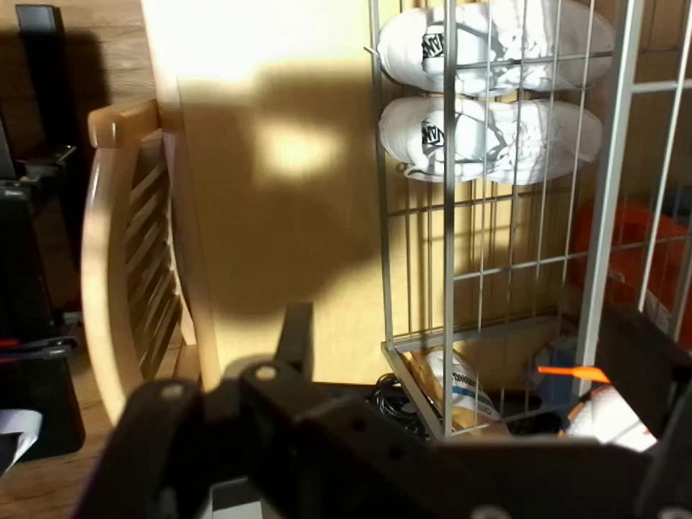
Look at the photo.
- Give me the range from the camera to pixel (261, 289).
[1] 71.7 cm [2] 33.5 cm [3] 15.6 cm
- [1]
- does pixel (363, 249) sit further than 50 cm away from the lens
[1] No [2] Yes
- [2]
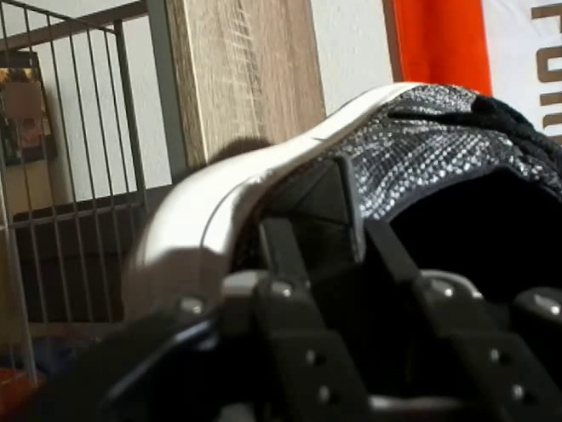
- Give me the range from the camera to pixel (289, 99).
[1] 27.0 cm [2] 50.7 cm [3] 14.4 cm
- [2]
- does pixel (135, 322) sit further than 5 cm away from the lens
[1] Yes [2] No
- [1]
